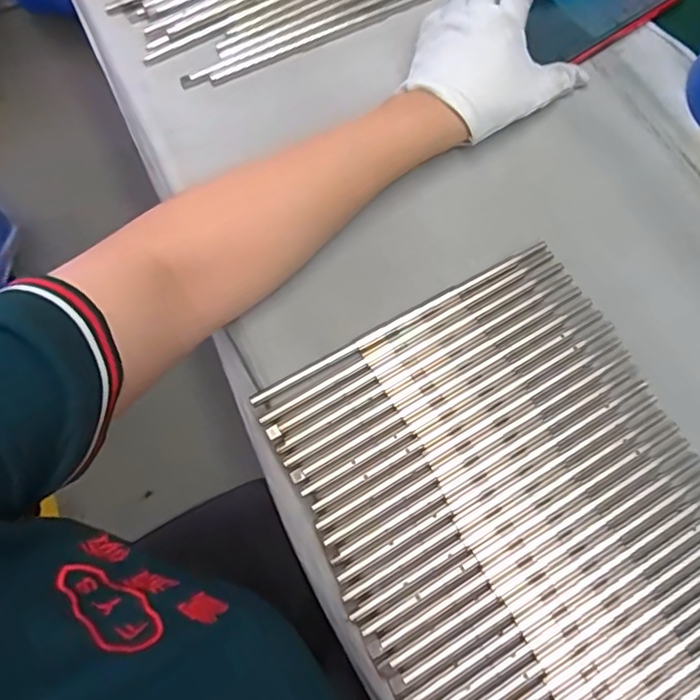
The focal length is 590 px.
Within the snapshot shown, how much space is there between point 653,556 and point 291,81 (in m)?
0.409

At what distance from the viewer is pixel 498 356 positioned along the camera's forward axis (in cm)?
36.1

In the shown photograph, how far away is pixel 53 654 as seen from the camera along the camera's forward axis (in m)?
0.216

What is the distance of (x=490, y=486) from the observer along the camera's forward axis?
339 millimetres

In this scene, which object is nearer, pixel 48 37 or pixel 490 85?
pixel 490 85

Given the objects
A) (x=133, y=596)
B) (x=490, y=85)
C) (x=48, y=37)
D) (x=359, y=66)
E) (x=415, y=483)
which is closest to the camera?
(x=133, y=596)

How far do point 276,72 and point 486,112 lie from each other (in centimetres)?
17.3

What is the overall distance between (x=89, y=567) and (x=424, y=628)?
171 mm

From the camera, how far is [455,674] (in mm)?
314

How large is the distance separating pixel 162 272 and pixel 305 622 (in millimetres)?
224

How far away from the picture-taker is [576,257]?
1.281 ft

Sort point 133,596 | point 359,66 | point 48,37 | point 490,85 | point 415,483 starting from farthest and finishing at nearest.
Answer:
point 48,37, point 359,66, point 490,85, point 415,483, point 133,596

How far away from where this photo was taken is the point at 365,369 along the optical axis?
36.9cm

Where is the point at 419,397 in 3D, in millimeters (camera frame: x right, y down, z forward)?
(43, 28, 359)

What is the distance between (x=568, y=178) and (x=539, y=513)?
0.228 m

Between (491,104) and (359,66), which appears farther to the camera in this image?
(359,66)

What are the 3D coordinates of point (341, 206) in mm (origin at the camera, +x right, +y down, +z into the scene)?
(-4, -91, 368)

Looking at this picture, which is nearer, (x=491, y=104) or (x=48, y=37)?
(x=491, y=104)

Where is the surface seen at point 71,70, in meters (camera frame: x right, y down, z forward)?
(-0.616, -0.626, 1.336)

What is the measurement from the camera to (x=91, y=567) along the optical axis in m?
0.264

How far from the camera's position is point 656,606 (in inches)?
12.26

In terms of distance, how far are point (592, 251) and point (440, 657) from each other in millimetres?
268

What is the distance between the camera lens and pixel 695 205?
0.385m
